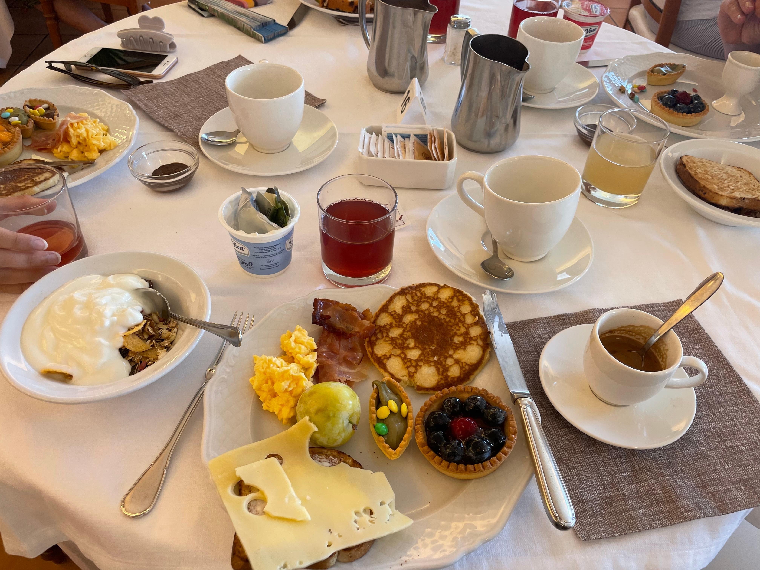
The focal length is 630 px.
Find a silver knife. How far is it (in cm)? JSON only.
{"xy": [530, 419], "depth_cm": 46.6}
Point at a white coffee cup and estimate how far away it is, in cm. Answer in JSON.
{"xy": [525, 203], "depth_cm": 57.1}
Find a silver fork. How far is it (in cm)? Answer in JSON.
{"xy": [160, 463], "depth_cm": 45.8}
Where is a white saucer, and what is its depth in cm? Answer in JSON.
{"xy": [473, 248], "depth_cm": 62.3}
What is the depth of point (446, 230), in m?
0.634
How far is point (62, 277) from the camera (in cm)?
51.7
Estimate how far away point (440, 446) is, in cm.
45.2
